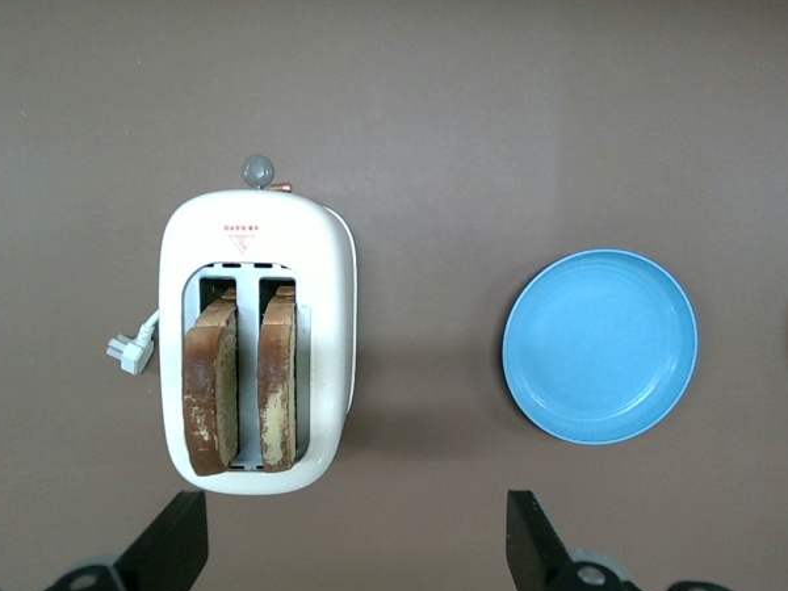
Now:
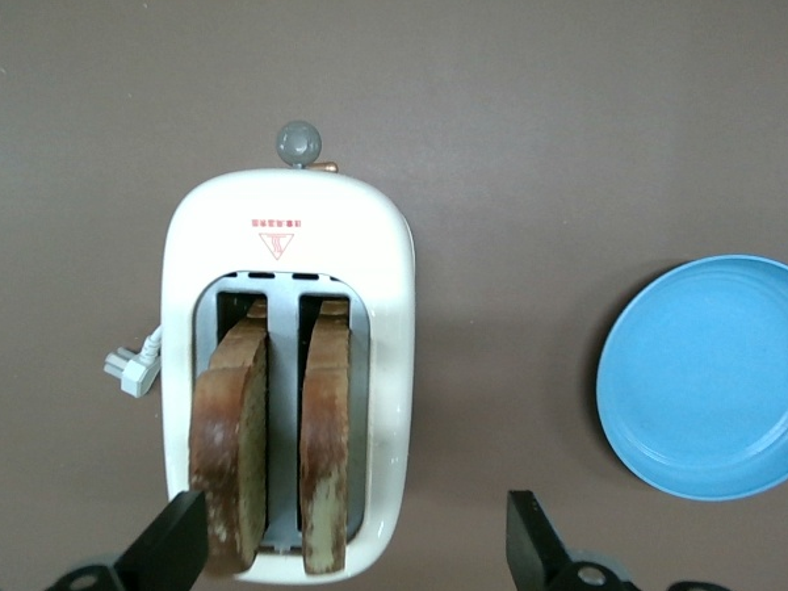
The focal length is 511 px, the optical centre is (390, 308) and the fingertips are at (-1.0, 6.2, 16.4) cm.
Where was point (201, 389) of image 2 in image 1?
[190, 337]
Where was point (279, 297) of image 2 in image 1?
[244, 281]
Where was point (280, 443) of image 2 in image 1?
[246, 386]
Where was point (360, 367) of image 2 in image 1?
[303, 330]
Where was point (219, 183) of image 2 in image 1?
[200, 200]
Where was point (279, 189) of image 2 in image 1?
[243, 204]
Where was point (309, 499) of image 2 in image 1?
[263, 409]
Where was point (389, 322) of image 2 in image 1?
[324, 297]
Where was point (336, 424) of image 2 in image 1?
[280, 358]
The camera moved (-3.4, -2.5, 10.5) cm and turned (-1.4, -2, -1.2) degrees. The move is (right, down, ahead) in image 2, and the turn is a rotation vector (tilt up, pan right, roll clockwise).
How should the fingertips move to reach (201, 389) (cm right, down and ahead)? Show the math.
Match in image 1: (190, 337)
Lens distortion: small
Without the rotation = (190, 337) rotated by (1.4, 2, 1.2) degrees = (210, 320)
Disparity in y = 320 - 389 = -69 px
Pixels from centre = 320 - 308 = 12 px
Depth = (focal length * move down - pixels from centre * move ahead) / disparity = (511 * (-2.5) - 12 * 10.5) / (-69) = (-1277.5 - 126) / (-69) = -1403.5 / (-69) = 20.3 cm
Right of the camera = (x - centre x) * depth / focal length = (201 - 390) * 20.3 / 511 = -7.5 cm
Down from the camera = (y - centre y) * depth / focal length = (389 - 308) * 20.3 / 511 = 3.2 cm
From the fingertips = (right, down, depth) - fingertips = (-7.5, 3.2, 20.3) - (-1.0, 6.2, 16.4) = (-6.5, -3.0, 3.9) cm
Between the fingers? no
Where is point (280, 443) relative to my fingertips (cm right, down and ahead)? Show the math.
Match in image 1: (246, 386)
Lens distortion: small
Without the rotation = (246, 386) rotated by (1.4, 2, 1.2) degrees = (264, 370)
Disparity in y = 370 - 443 = -73 px
Pixels from centre = 370 - 308 = 62 px
Depth = (focal length * move down - pixels from centre * move ahead) / disparity = (511 * (-2.5) - 62 * 10.5) / (-73) = (-1277.5 - 651) / (-73) = -1928.5 / (-73) = 26.4 cm
Right of the camera = (x - centre x) * depth / focal length = (280 - 390) * 26.4 / 511 = -5.7 cm
Down from the camera = (y - centre y) * depth / focal length = (443 - 308) * 26.4 / 511 = 7.0 cm
From the fingertips = (right, down, depth) - fingertips = (-5.7, 7.0, 26.4) - (-1.0, 6.2, 16.4) = (-4.7, 0.8, 10.0) cm
Between the fingers? no
